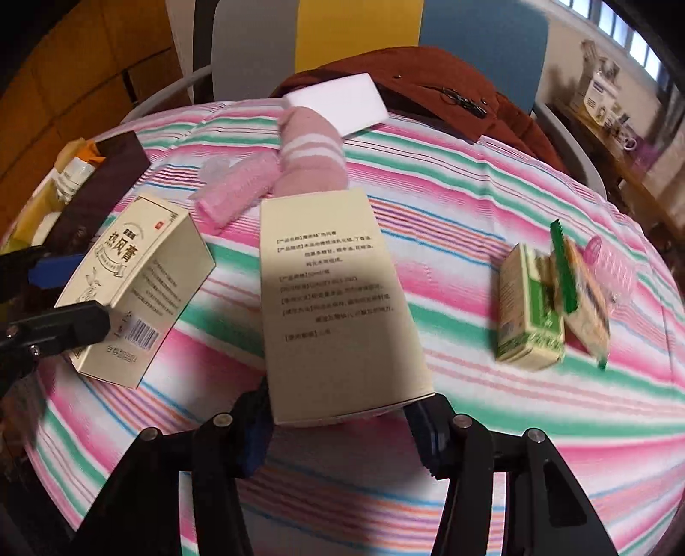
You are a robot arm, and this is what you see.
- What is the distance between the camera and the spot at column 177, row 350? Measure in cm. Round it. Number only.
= 13
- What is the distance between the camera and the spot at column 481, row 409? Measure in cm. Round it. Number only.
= 12
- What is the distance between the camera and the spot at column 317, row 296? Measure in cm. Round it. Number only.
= 9
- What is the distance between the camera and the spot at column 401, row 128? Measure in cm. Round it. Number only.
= 24
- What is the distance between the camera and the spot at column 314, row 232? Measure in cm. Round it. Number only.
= 10
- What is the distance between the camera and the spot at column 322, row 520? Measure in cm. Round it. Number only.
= 9
